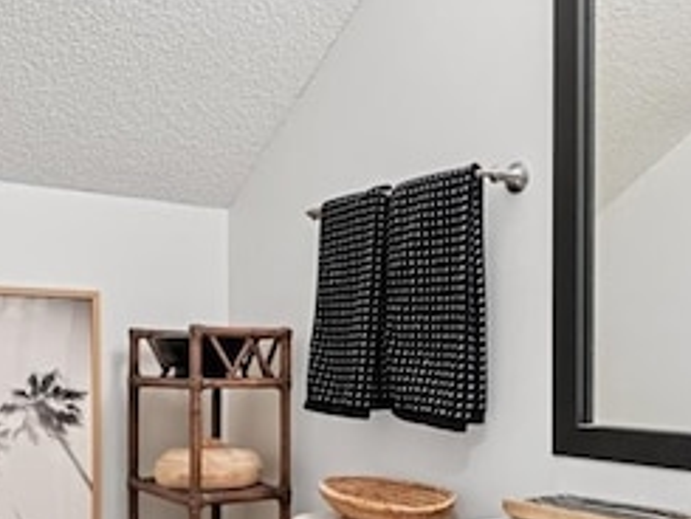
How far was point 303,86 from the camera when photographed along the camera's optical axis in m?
2.34

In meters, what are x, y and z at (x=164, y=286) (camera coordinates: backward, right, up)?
(-2.52, -0.55, -0.09)

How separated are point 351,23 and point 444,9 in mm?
330

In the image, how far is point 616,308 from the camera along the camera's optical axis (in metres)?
1.55

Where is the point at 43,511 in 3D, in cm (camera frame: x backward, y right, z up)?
(-219, -83, -70)

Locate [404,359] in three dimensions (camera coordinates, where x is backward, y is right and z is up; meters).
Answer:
(-1.80, 0.13, -0.22)

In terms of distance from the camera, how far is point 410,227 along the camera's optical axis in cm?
184

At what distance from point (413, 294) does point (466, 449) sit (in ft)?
1.15

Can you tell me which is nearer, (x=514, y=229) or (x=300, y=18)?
(x=514, y=229)

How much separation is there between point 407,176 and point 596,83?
504 mm

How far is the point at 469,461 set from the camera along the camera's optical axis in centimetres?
176

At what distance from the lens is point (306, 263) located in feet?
7.56

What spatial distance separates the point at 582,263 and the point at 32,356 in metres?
1.46

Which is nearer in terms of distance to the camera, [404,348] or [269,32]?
[404,348]

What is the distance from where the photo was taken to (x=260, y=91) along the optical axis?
7.59ft

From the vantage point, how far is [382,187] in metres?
1.96

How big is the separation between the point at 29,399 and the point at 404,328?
109 cm

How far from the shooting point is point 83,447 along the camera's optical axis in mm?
2286

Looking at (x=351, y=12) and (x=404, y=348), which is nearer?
(x=404, y=348)

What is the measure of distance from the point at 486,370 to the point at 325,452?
642mm

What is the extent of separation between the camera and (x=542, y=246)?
5.48ft
